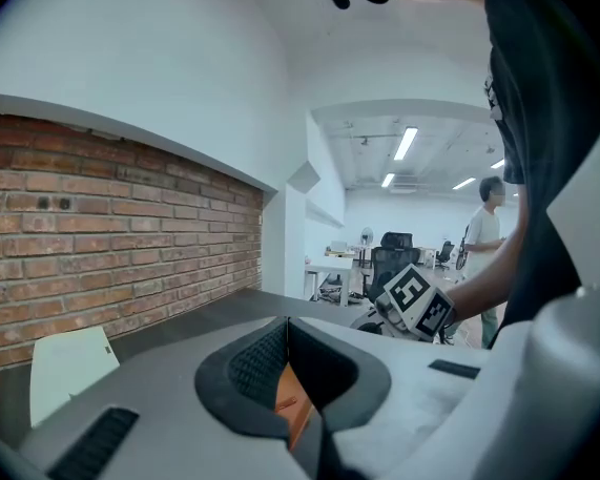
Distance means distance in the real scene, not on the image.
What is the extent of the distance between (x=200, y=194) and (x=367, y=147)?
153.32 inches

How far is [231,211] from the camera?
2.889 ft

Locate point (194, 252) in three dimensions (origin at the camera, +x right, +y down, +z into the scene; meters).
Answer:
(-0.493, 0.060, 0.657)

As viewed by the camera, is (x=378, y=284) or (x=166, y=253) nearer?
(x=166, y=253)

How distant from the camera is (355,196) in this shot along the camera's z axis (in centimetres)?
521.0

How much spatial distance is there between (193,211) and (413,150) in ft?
15.443

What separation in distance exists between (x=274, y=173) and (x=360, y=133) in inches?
111.63

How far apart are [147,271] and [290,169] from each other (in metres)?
1.045

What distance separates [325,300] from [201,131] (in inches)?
110.73

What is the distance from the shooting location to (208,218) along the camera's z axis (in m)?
0.725

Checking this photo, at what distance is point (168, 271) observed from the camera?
52.9 centimetres

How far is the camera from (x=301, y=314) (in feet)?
2.322

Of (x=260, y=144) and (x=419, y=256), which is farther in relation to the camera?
(x=419, y=256)

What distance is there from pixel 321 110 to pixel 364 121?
195.8 centimetres

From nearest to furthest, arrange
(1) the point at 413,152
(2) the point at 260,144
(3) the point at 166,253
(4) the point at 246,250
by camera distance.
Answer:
(3) the point at 166,253
(2) the point at 260,144
(4) the point at 246,250
(1) the point at 413,152

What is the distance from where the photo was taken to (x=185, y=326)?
0.491 meters

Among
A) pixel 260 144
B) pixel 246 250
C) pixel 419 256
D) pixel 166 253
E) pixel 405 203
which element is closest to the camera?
pixel 166 253

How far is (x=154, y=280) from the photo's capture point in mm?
471

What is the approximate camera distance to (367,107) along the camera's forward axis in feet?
3.457

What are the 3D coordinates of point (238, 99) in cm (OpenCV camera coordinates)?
(-31.5, -75.1, 64.0)

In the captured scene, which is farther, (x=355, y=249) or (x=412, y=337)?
(x=355, y=249)

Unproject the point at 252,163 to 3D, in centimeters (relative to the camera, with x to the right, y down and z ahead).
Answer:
(-26.4, -43.8, 82.6)

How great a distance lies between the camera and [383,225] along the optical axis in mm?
4953
